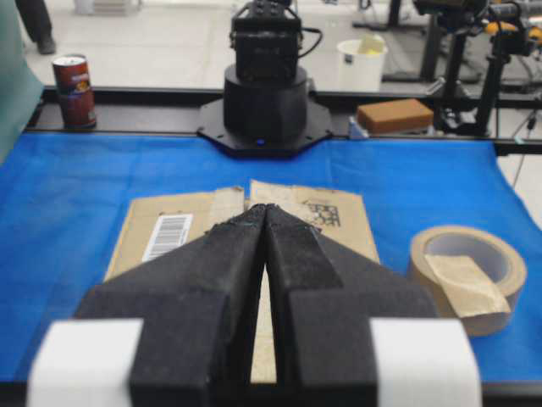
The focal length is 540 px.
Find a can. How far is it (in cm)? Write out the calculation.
Position in the image: (74, 89)
Opposite edges: (69, 55), (80, 129)
Size in pixels = sqrt((80 - 69)^2 + (129 - 55)^2) = 75 px
Actual size ≈ 11.8 cm
Distance = focal length * actual size / size in pixels = 540 * 11.8 / 75 = 85.0 cm
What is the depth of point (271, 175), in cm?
73.4
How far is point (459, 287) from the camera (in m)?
0.47
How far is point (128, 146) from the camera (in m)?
0.80
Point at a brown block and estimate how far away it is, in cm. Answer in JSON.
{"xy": [394, 114], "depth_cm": 85.1}
